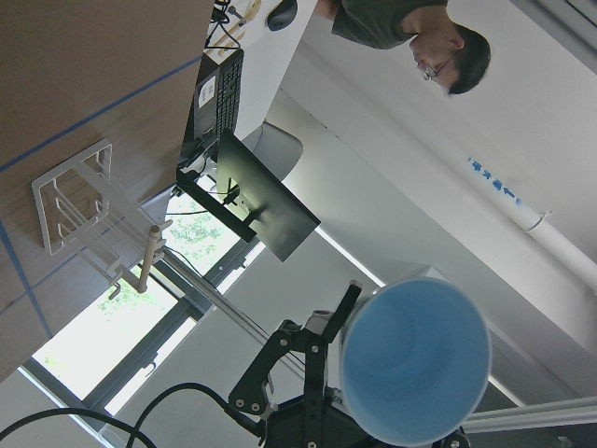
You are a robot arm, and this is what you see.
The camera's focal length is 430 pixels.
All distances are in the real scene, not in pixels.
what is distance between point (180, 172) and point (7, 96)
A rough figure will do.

765 millimetres or so.

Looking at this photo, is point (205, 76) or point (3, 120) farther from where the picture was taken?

The more distant is point (205, 76).

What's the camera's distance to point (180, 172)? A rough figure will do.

Maybe 1228 millimetres.

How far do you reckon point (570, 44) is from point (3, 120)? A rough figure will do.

About 600 millimetres apart.

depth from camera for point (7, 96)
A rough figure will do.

Roughly 463 millimetres.

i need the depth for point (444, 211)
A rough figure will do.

Depth: 2399 millimetres.

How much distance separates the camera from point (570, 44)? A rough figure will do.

It's about 418 millimetres away.

